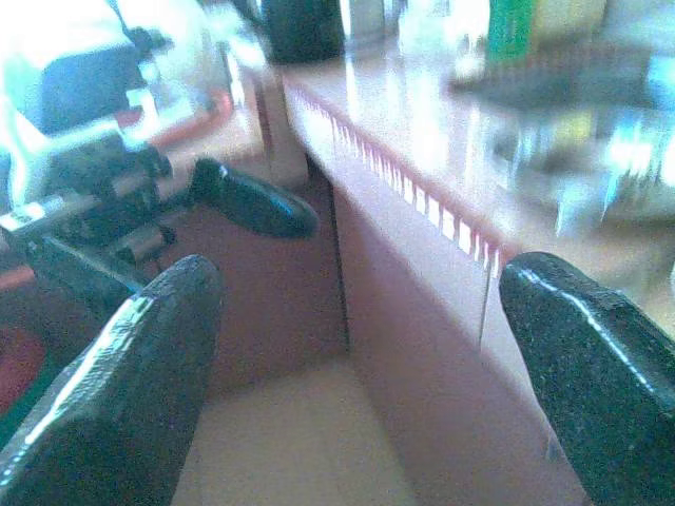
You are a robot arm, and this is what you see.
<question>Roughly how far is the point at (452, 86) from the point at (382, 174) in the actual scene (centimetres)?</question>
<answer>around 27.5 centimetres</answer>
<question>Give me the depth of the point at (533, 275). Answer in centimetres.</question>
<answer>around 8.6 centimetres</answer>
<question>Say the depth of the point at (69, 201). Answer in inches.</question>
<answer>around 6.8 inches</answer>
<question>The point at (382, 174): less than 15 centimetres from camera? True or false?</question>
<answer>false</answer>
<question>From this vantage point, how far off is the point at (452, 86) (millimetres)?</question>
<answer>around 557 millimetres</answer>
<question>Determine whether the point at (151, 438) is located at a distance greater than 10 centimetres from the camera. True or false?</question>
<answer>false</answer>
